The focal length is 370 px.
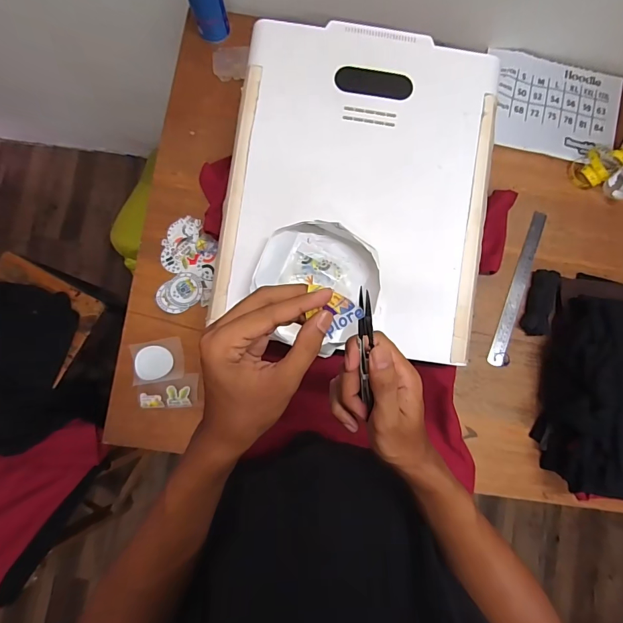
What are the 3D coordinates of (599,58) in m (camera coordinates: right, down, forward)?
(0.785, -0.684, 1.014)

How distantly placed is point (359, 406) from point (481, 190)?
1.446ft

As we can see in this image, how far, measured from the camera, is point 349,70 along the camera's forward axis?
61.3cm

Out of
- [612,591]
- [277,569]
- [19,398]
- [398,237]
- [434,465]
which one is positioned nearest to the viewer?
[434,465]

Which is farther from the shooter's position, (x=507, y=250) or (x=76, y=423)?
(x=76, y=423)

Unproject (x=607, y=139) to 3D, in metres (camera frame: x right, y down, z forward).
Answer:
(0.618, -0.357, 0.766)

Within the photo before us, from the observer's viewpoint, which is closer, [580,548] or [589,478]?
[589,478]

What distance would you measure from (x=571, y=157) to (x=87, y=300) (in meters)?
1.188

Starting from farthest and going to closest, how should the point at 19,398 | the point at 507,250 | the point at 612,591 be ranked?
the point at 612,591 → the point at 19,398 → the point at 507,250

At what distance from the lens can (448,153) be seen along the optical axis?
588 millimetres

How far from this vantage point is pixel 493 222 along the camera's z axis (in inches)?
29.25

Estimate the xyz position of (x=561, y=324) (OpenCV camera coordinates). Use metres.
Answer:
(0.475, 0.025, 0.684)

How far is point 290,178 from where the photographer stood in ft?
1.944

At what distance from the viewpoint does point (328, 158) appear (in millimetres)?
596

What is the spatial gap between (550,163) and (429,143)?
34.9cm

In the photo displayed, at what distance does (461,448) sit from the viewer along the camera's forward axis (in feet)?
2.239

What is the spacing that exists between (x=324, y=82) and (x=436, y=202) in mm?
261

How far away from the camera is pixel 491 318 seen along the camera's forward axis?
0.731 metres

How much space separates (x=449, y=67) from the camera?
605 mm

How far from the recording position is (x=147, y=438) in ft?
2.428

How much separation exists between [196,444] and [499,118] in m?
0.858

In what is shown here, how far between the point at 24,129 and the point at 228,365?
2.110 m

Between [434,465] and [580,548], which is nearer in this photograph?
[434,465]
